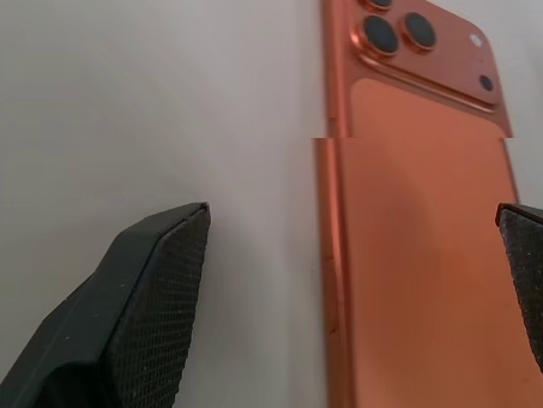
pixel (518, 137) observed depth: 18.2 cm
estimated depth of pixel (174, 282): 8.2 cm
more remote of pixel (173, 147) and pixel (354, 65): pixel (354, 65)
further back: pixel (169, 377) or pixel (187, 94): pixel (187, 94)
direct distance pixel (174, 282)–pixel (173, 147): 3.7 cm
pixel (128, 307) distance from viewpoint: 6.5 cm
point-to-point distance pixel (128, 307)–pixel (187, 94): 6.4 cm
